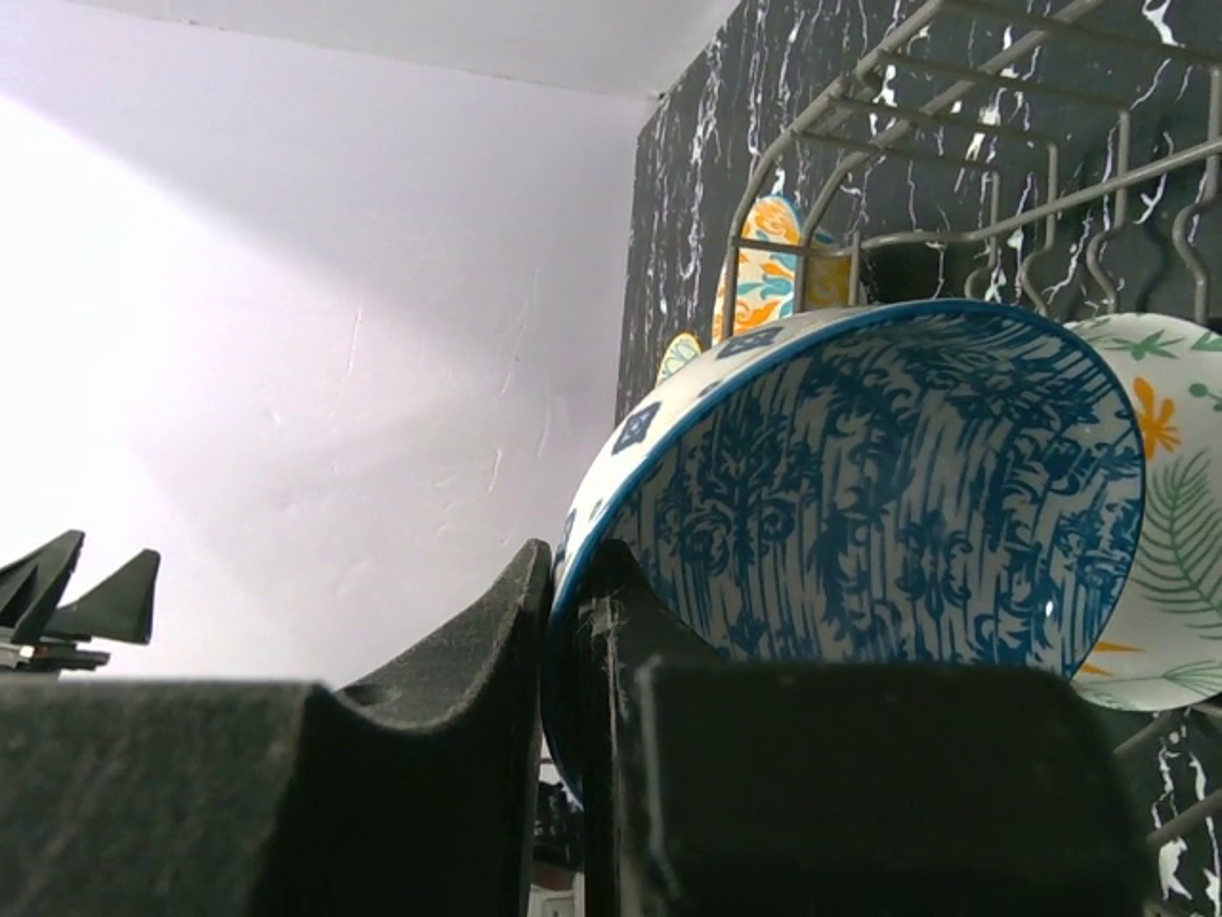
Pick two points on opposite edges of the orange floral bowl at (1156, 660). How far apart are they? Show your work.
True size ≈ 11.3 cm
Opposite edges: (1145, 314), (1145, 709)
Size in pixels = 709 − 314 = 395 px
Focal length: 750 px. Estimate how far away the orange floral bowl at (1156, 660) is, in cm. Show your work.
Distance from the camera = focal length × true size ÷ size in pixels = 750 × 11.3 ÷ 395 = 21.5 cm
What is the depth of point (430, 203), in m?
0.896
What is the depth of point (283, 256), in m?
0.873
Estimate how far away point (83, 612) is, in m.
0.620
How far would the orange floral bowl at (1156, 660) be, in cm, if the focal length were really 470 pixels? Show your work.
Distance from the camera = focal length × true size ÷ size in pixels = 470 × 11.3 ÷ 395 = 13.4 cm
